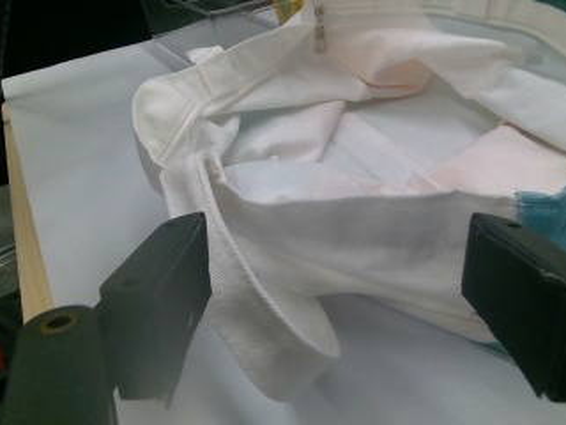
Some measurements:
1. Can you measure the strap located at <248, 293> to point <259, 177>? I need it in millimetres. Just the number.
141
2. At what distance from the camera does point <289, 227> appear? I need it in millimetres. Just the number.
152
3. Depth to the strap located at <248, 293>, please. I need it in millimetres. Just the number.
97
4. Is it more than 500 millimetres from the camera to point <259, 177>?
No
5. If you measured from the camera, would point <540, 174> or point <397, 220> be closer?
point <397, 220>
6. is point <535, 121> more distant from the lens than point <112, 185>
No
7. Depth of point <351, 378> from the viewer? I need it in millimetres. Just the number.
160
